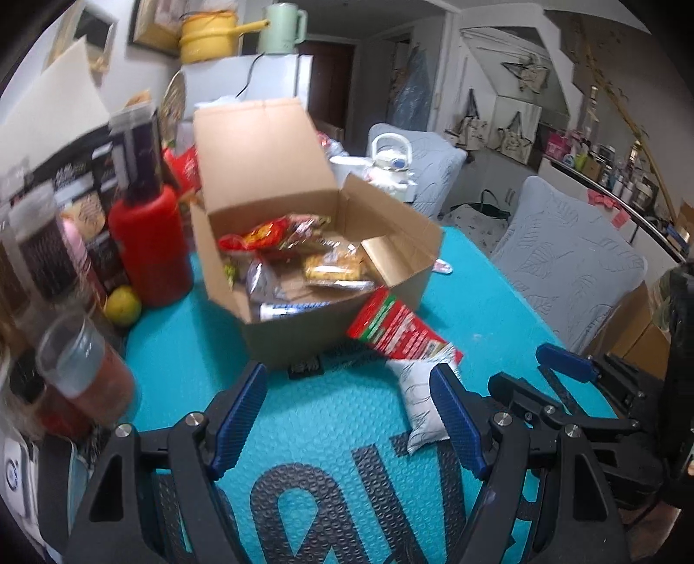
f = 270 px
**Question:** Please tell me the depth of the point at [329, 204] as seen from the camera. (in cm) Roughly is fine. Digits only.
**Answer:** 46

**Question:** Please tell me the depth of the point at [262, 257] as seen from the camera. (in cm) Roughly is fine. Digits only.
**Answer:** 35

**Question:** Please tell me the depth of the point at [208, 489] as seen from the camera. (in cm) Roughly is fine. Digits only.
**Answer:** 5

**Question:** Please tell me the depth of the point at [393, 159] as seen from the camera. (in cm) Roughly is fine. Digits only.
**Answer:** 52

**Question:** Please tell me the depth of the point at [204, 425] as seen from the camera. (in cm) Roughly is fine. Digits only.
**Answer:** 7

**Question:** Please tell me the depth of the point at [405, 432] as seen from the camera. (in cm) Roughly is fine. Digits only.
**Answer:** 23

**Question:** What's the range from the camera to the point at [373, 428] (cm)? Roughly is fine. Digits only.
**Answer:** 24

